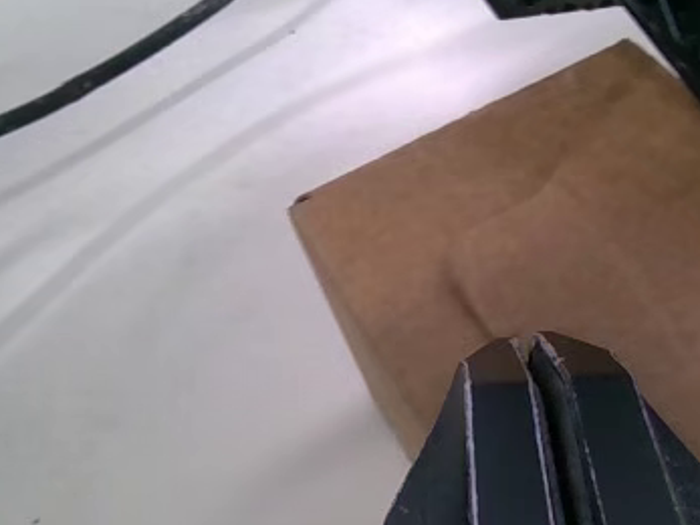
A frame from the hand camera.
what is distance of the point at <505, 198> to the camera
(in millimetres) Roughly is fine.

It's about 120mm away.

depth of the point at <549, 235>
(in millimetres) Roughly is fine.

It's 114mm away.

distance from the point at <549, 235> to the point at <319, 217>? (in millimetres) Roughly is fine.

Straight line: 37mm.

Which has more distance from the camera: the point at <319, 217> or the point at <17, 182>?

Farther: the point at <17, 182>

